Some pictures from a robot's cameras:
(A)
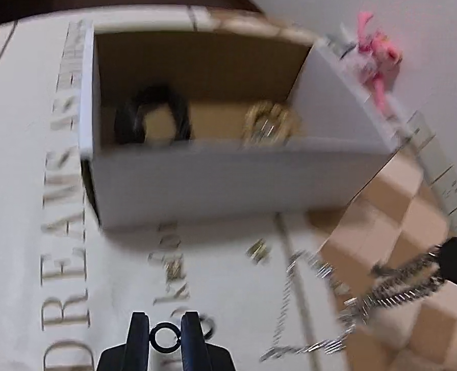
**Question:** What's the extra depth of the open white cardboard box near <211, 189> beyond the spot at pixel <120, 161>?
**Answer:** 3.9 cm

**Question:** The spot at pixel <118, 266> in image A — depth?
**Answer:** 16.1 cm

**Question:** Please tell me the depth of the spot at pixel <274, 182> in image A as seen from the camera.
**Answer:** 17.3 cm

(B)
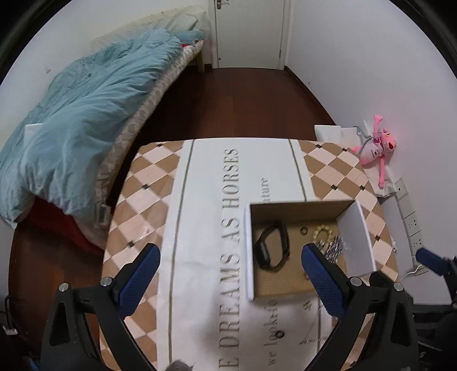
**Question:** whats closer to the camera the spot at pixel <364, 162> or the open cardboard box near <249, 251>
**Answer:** the open cardboard box near <249, 251>

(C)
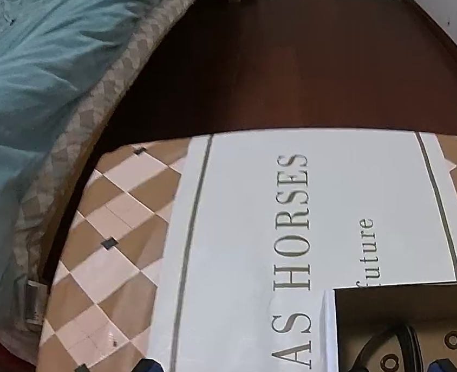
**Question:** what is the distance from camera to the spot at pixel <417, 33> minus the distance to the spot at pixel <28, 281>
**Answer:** 108.0 cm

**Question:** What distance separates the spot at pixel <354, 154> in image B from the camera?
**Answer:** 36.8 cm

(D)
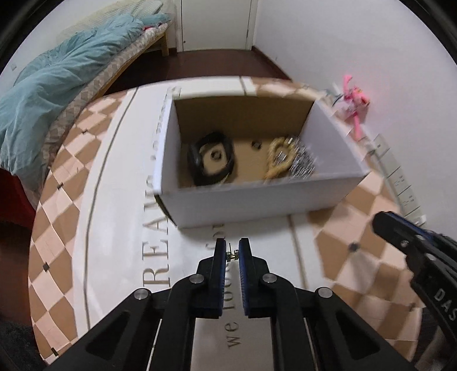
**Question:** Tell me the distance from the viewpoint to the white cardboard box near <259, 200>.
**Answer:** 13.4 cm

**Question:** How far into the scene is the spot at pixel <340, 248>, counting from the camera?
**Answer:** 16.1 cm

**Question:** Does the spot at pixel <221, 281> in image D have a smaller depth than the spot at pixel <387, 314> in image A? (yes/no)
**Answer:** yes

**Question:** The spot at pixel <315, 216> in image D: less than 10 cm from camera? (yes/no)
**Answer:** no

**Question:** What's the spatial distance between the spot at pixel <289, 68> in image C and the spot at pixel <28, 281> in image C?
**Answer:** 119.6 cm

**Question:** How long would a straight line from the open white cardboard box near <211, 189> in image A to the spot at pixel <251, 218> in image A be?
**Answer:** 5.1 cm

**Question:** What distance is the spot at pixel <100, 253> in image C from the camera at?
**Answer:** 29.5 cm

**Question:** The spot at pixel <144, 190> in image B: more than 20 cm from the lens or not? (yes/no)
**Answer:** yes

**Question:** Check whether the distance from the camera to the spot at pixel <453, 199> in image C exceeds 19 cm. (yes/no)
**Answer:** yes

